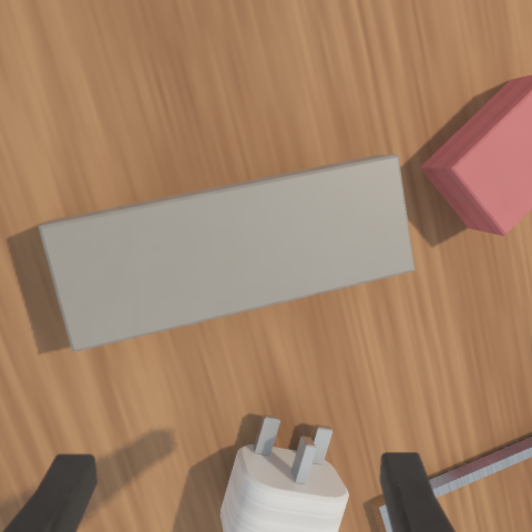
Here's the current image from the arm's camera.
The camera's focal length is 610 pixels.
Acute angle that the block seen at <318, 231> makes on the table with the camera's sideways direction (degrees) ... 11 degrees
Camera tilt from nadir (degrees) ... 14 degrees
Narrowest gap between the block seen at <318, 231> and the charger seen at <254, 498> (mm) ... 46 mm
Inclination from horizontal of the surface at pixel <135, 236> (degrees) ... 0 degrees
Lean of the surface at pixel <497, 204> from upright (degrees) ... 90 degrees
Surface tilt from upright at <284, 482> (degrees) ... 0 degrees
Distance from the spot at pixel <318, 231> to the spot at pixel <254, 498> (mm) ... 96 mm
